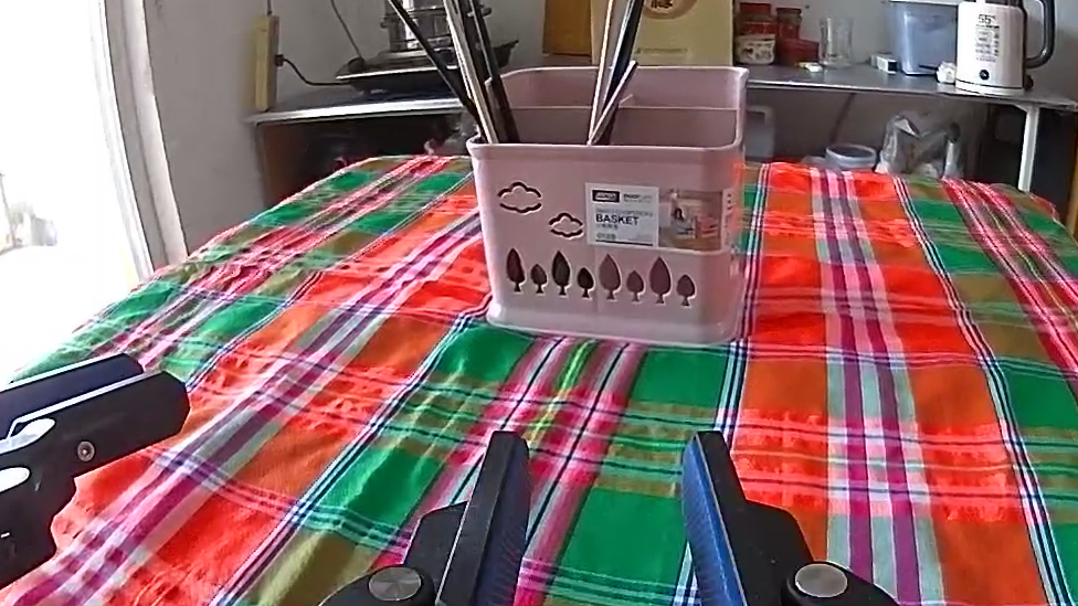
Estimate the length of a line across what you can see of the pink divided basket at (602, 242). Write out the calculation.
Physical size ≈ 14.3 cm
Opposite edges: (478, 204), (740, 206)
Apparent size = √((740 − 478)² + (206 − 204)²) = 262 px
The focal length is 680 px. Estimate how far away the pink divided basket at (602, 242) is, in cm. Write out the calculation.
Depth = focal length × physical size / apparent size = 680 × 14.3 / 262 = 37.1 cm
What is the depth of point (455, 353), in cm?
36.4
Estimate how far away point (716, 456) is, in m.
0.11
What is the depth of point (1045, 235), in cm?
49.2
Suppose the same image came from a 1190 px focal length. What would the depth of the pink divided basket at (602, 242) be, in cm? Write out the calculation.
Depth = focal length × physical size / apparent size = 1190 × 14.3 / 262 = 65.0 cm
